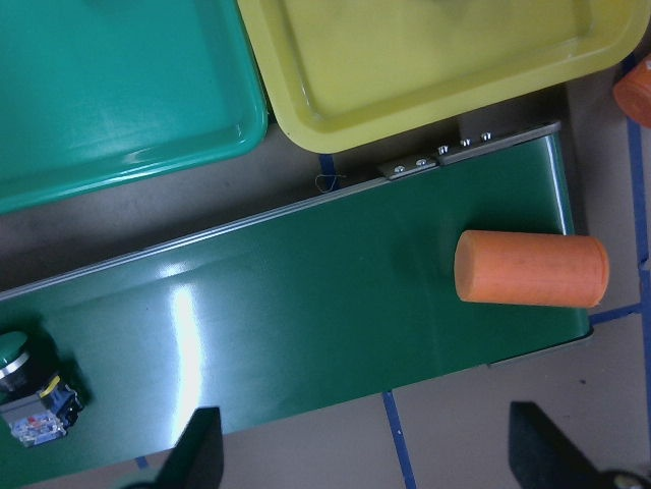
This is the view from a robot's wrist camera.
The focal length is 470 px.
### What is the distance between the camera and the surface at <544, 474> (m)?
0.121

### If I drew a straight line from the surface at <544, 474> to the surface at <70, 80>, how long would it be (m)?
0.381

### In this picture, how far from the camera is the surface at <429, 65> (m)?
0.350

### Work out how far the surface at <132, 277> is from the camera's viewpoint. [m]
0.325

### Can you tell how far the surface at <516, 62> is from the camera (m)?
0.345

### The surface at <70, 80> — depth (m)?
0.349

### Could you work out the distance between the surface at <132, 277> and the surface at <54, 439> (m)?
0.128

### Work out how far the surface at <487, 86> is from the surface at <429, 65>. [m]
0.047

